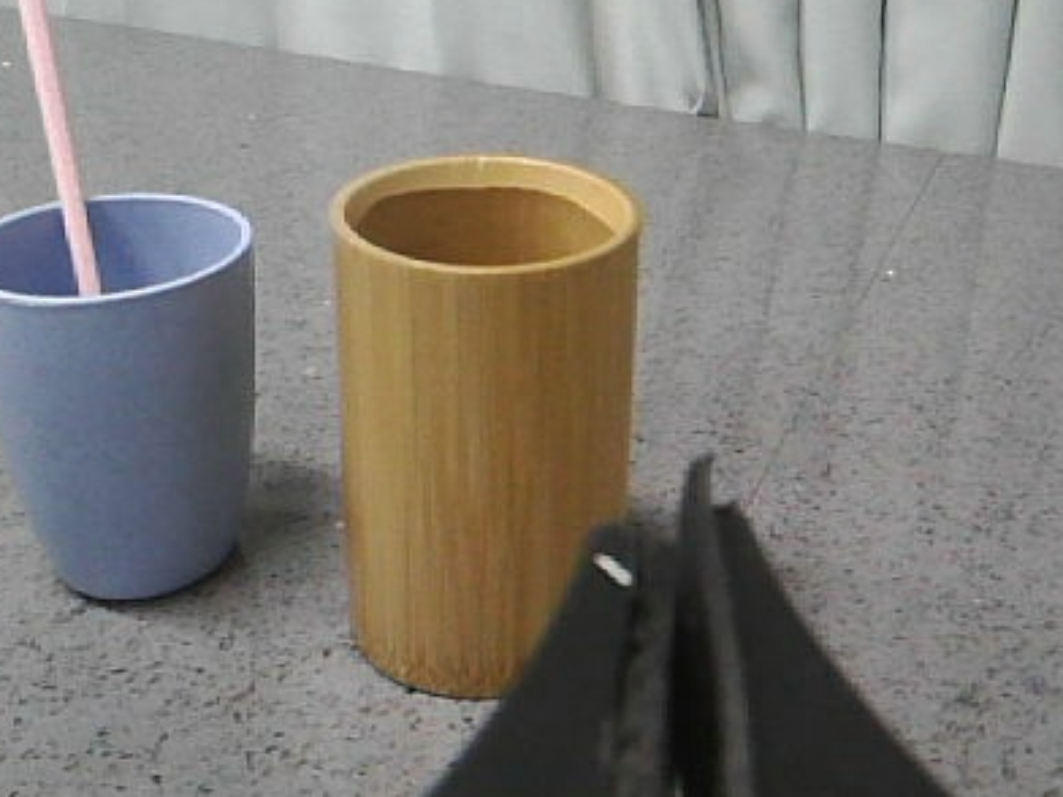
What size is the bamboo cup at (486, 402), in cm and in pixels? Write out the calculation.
True span ≈ 15.0 cm
Edge pixels: (486, 155), (486, 695)
Span in pixels = 695 - 155 = 540 px
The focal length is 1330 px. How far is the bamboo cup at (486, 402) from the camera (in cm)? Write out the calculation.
Distance from the camera = focal length · true span / span in pixels = 1330 · 15.0 / 540 = 36.9 cm
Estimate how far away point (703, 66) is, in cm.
85.6
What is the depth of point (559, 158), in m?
0.78
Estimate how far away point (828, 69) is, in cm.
83.0
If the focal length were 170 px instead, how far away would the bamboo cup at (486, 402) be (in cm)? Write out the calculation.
Distance from the camera = focal length · true span / span in pixels = 170 · 15.0 / 540 = 4.7 cm
